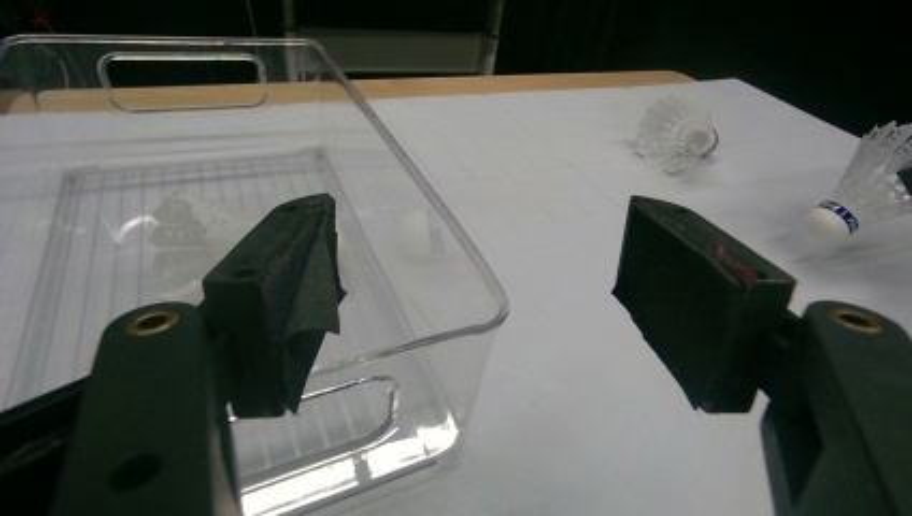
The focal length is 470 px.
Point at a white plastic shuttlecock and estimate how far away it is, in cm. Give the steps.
Location: (676, 136)
Opposite edges: (654, 106), (693, 162)
Span in the image = sqrt((693 - 654)^2 + (162 - 106)^2) = 68 px
Real span: about 6.0 cm
Depth = focal length * real span / span in the image = 470 * 6.0 / 68 = 41.5 cm
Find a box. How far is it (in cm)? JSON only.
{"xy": [168, 134], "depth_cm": 33.5}
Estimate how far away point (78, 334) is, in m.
0.20
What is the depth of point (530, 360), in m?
0.22
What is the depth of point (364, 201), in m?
0.27
